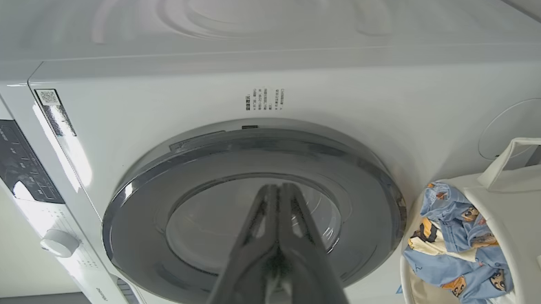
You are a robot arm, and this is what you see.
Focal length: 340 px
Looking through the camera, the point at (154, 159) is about 45 centimeters away.
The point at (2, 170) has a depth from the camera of 48 centimeters.
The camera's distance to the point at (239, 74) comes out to 39 centimeters.
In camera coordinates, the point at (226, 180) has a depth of 49 centimeters.
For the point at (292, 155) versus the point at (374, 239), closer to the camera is the point at (292, 155).
